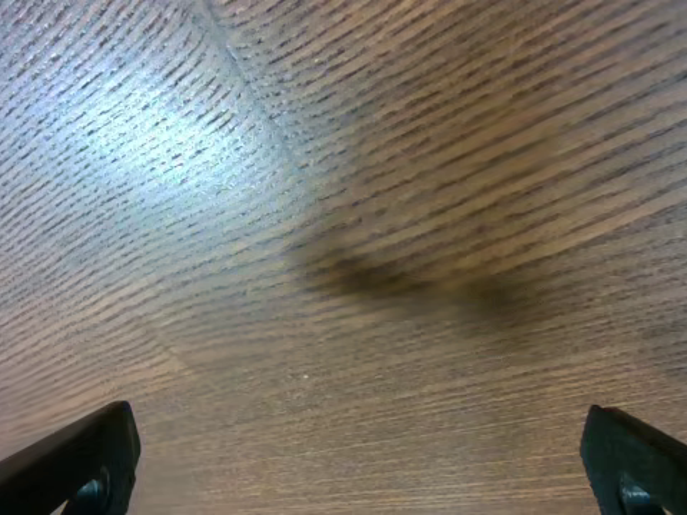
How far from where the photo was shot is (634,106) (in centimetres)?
7.8

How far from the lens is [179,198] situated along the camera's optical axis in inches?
4.62

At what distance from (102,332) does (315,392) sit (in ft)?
0.24

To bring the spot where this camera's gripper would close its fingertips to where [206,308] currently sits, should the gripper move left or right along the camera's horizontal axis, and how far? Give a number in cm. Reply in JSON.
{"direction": "left", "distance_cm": 4.4}

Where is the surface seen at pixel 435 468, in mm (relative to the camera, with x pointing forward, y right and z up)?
(145, 30, -67)

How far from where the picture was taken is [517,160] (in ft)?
0.29

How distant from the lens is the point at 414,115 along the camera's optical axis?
0.09 metres

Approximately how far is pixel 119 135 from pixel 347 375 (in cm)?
8.6

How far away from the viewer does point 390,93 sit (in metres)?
0.09

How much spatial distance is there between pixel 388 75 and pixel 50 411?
193 mm

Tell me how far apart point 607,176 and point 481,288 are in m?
0.04

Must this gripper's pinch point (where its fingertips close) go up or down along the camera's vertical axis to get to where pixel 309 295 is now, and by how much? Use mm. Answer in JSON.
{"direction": "up", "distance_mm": 25}

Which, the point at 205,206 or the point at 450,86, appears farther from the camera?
the point at 205,206

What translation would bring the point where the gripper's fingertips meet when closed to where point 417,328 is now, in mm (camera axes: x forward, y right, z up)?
(23, 13, 17)

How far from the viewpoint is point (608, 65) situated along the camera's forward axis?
7.6 centimetres

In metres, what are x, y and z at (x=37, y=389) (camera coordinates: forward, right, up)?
(0.188, -0.119, -0.052)

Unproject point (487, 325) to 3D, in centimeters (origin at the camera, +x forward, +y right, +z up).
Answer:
(11.1, 3.5, -1.7)

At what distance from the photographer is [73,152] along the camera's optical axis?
0.392 ft

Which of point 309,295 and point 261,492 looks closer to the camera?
point 309,295

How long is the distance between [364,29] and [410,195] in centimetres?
3.4

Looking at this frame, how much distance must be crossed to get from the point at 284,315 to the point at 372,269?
0.03 metres

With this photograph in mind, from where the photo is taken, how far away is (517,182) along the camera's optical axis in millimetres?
91

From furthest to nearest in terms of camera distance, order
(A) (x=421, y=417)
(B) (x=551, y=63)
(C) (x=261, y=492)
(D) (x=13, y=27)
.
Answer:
1. (C) (x=261, y=492)
2. (A) (x=421, y=417)
3. (D) (x=13, y=27)
4. (B) (x=551, y=63)

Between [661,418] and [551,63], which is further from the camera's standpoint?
[661,418]

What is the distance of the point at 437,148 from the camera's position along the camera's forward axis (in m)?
0.09

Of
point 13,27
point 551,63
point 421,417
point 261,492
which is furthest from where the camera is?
point 261,492

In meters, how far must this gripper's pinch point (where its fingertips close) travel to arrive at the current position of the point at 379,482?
0.08
